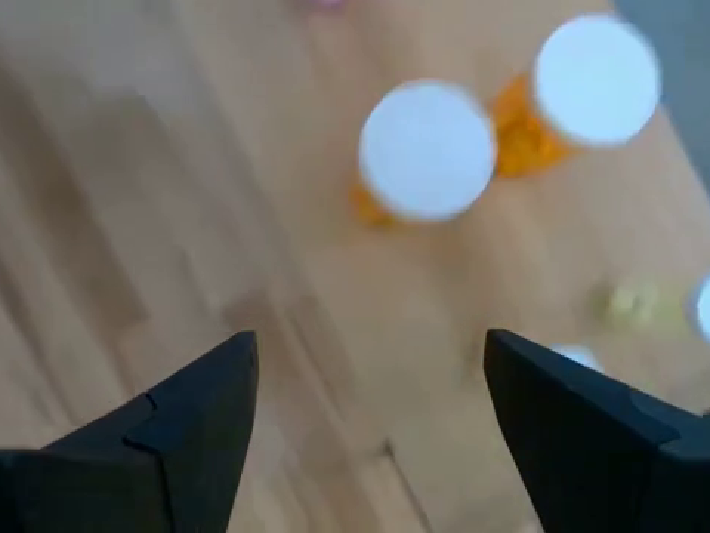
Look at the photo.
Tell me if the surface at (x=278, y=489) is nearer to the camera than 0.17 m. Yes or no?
No
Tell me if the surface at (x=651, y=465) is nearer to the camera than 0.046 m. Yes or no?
No
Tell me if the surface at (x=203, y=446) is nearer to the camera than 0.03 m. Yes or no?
No
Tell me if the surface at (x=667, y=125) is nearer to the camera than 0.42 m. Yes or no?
Yes
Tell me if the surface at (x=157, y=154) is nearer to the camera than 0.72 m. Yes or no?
Yes
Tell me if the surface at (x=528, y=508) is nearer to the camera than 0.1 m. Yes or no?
No
